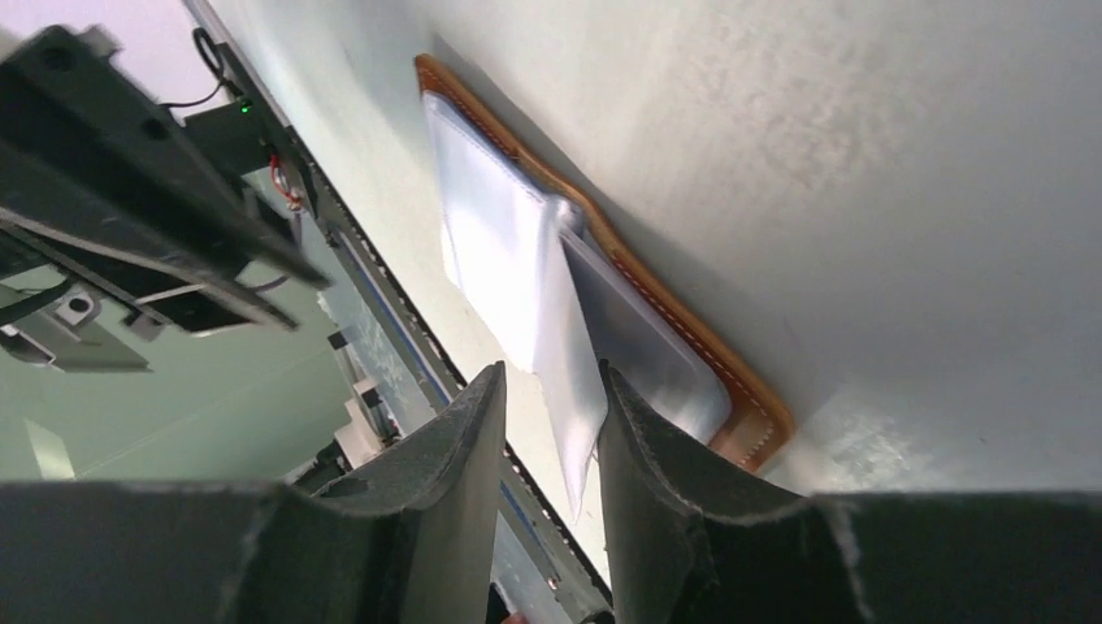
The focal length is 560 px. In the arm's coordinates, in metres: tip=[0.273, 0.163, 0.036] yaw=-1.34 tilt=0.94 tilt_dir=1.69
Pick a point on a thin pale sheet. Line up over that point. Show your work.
Thin pale sheet: pixel (559, 312)
Going straight down, the gripper lands at: (583, 356)
Gap right in the picture: about -0.015 m
Gap up in the picture: about 0.003 m
Picture right, in the arm's axes = (cos(yaw), sin(yaw)) = (cos(-1.34), sin(-1.34)) = (0.229, -0.973)
Picture up, in the arm's axes = (-sin(yaw), cos(yaw)) = (0.973, 0.229)
Move = gap right * picture right + gap up * picture up = -0.015 * (0.229, -0.973) + 0.003 * (0.973, 0.229) = (-0.001, 0.015) m
New position = tip + move = (0.273, 0.163) + (-0.001, 0.015) = (0.272, 0.178) m
Length of the move = sqrt((-0.001)^2 + 0.015^2) = 0.015 m
Lined up before the move (within 0.02 m)? 0.015 < 0.02, so yes
